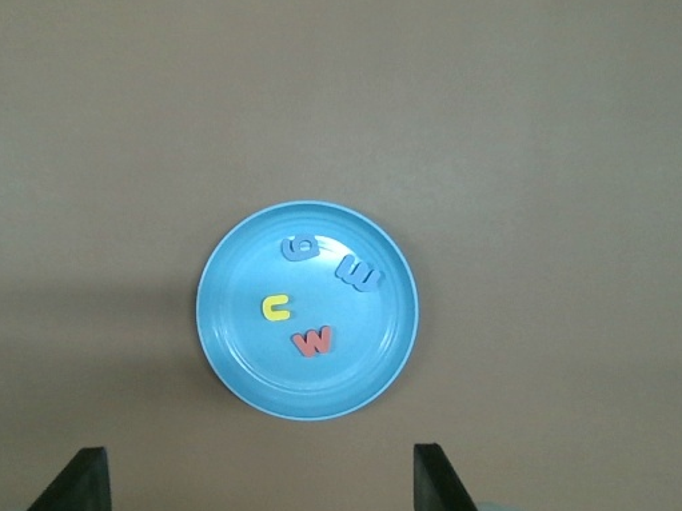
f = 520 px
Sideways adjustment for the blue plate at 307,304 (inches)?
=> 0.9 in to the right
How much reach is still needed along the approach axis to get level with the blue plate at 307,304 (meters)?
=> approx. 0.315 m
